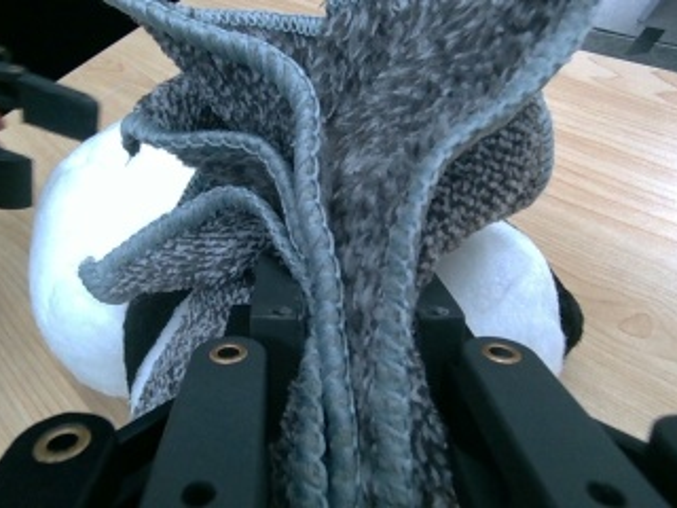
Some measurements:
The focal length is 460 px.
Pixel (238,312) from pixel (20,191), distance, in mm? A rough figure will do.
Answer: 137
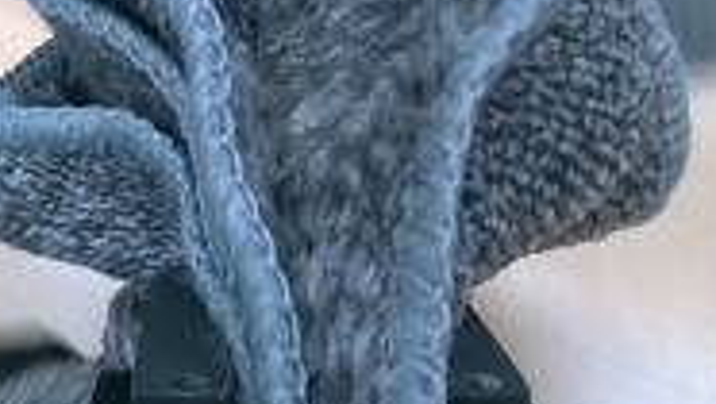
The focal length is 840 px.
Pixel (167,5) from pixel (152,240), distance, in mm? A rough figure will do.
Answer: 30
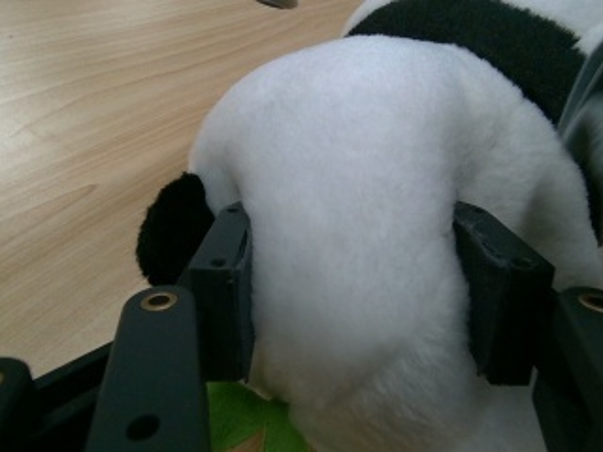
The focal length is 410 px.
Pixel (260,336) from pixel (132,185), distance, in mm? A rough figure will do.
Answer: 136
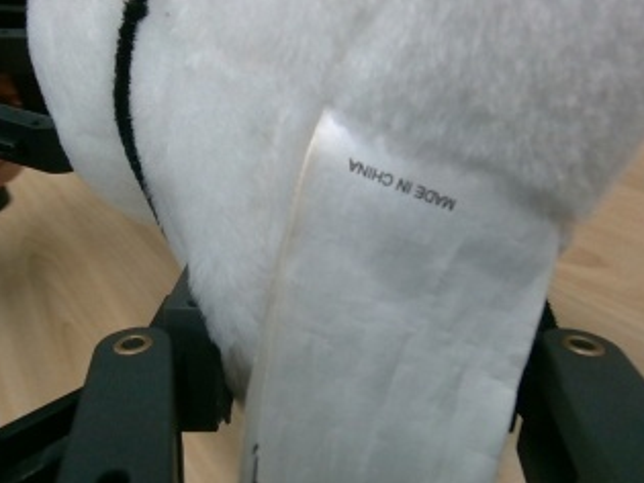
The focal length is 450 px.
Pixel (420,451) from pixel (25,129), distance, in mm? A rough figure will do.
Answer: 179
